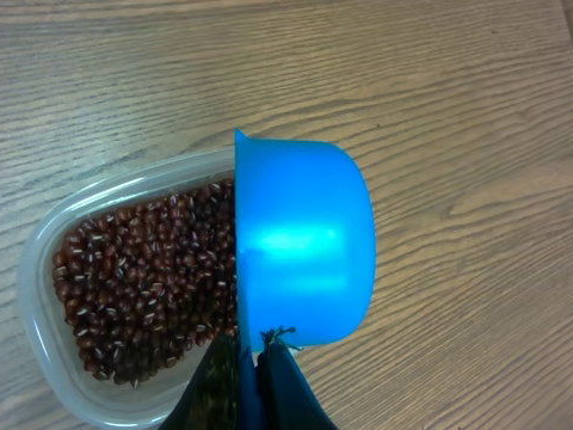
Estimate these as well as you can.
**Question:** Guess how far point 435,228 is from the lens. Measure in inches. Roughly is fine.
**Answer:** 14 in

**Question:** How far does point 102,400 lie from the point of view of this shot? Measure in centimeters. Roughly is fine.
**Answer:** 17 cm

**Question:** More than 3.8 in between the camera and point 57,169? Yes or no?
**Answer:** Yes

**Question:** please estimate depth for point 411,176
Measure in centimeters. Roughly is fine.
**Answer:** 35 cm

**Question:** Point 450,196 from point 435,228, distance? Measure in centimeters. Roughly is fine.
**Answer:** 4 cm

